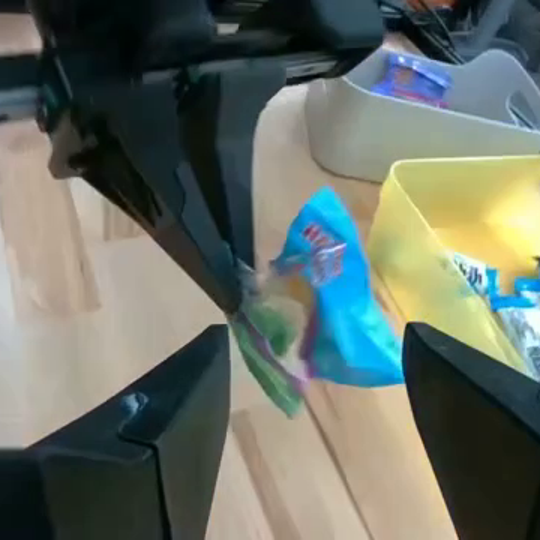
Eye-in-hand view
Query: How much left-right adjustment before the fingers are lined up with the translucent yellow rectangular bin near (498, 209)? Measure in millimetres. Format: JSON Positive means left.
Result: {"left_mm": -172}
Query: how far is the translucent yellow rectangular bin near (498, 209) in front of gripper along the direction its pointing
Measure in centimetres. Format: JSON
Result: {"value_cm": 30.8}
